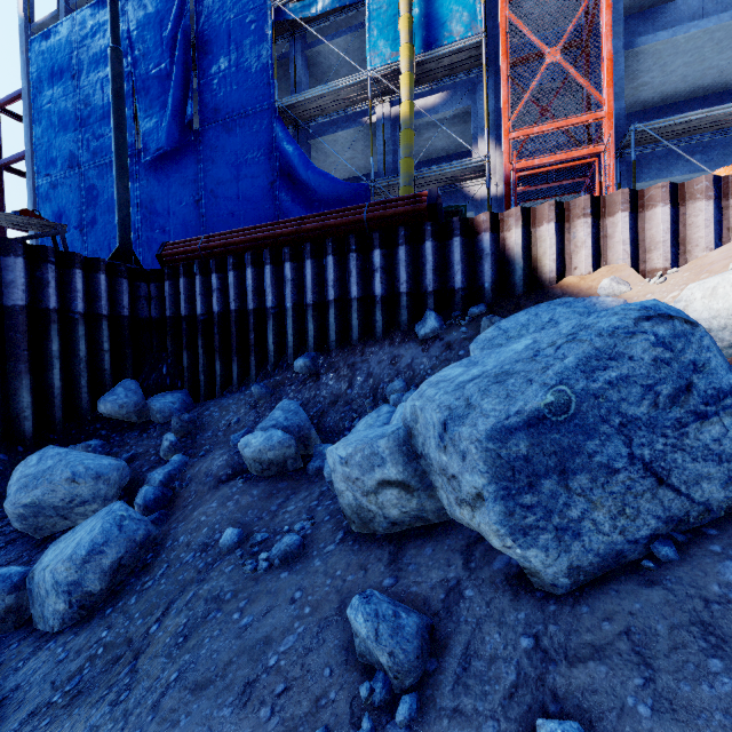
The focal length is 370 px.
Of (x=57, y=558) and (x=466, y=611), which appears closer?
(x=466, y=611)

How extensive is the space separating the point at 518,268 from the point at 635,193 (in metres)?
1.92

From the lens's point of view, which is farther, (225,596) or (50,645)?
(50,645)

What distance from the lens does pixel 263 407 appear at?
6770 millimetres

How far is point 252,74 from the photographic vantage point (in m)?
15.1

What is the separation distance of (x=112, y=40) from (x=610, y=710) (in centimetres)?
1447

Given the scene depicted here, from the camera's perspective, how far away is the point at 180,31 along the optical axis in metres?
15.8

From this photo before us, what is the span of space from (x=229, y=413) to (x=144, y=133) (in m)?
16.9

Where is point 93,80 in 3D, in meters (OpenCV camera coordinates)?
(-13.88, -14.52, 18.62)

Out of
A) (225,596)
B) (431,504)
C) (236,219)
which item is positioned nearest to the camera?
(431,504)

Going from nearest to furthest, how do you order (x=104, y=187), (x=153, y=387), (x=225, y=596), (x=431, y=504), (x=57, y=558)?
1. (x=431, y=504)
2. (x=225, y=596)
3. (x=57, y=558)
4. (x=153, y=387)
5. (x=104, y=187)

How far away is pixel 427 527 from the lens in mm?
2439

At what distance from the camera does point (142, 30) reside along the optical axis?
1694 cm

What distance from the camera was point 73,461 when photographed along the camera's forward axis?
203 inches

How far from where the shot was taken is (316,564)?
8.54 ft

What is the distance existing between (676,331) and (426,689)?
1.84 metres

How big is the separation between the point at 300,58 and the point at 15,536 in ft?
64.3

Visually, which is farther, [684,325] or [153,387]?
[153,387]

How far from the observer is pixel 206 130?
16.1 metres

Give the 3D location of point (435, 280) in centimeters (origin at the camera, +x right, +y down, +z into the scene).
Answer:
(126, -155, 667)

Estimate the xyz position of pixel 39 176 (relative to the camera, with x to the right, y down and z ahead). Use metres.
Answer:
(-18.23, -10.57, 20.44)

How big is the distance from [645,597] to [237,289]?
840cm

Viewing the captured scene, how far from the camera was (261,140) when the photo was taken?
49.4 feet
